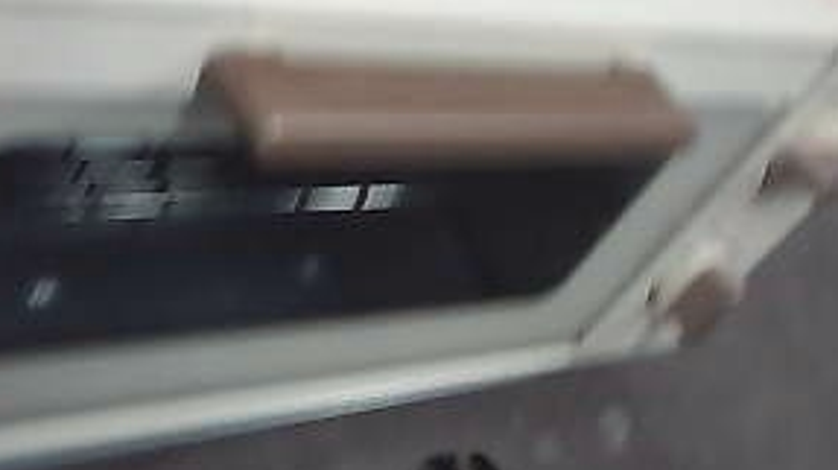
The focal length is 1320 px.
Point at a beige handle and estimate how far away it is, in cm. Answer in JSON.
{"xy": [302, 112], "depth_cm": 28.2}
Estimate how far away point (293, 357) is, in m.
0.431
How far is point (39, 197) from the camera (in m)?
0.304
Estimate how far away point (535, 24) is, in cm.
32.9
